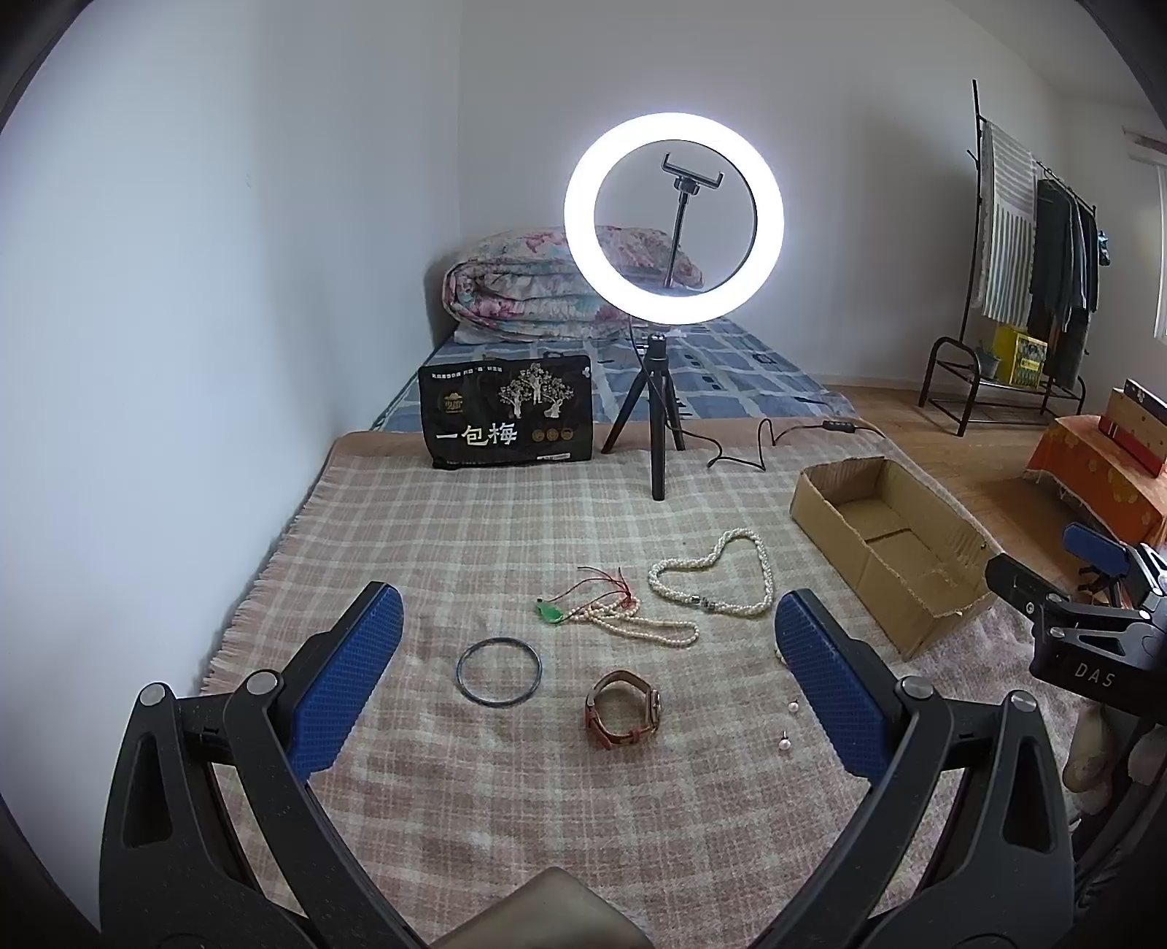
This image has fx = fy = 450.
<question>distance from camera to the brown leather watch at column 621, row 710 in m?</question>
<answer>0.310 m.</answer>
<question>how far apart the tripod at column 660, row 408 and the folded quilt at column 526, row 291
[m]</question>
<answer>0.796 m.</answer>
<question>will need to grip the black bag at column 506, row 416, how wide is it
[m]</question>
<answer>0.146 m.</answer>
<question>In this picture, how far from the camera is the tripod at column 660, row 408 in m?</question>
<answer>0.567 m.</answer>
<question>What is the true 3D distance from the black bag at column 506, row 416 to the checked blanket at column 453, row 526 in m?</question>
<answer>0.176 m.</answer>
